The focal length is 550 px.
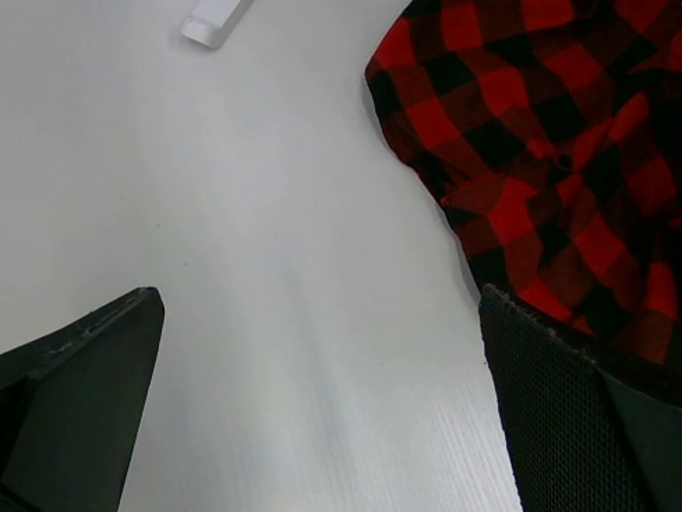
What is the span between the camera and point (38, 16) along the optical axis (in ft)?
1.419

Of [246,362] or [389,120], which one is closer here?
[246,362]

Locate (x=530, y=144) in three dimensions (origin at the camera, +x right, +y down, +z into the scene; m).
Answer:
(0.159, -0.094, 0.462)

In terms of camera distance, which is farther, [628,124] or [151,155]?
[628,124]

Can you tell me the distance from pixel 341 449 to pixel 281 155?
0.727ft

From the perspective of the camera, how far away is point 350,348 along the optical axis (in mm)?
386

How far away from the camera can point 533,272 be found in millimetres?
418

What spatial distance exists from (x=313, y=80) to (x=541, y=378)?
1.295 ft

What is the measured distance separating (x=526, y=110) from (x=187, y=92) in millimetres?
293

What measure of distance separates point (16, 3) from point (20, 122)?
4.73 inches

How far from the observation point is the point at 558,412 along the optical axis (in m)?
0.102

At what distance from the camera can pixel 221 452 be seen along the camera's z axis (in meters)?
0.348

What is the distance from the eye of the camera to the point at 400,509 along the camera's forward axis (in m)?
0.356

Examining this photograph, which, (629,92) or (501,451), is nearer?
(501,451)

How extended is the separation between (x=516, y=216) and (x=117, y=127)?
1.028 feet

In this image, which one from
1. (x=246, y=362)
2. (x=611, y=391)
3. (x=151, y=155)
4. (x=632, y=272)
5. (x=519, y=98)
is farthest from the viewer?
(x=519, y=98)

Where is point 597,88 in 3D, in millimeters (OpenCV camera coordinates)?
(235, -154, 503)

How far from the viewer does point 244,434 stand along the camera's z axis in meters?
0.354

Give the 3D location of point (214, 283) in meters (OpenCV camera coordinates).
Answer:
(-0.090, 0.020, 0.383)

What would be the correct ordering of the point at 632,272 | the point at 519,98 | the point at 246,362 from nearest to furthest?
the point at 246,362, the point at 632,272, the point at 519,98

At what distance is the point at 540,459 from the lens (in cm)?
11.1

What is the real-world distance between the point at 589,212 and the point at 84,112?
406 millimetres

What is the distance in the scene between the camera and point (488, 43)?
0.500 meters
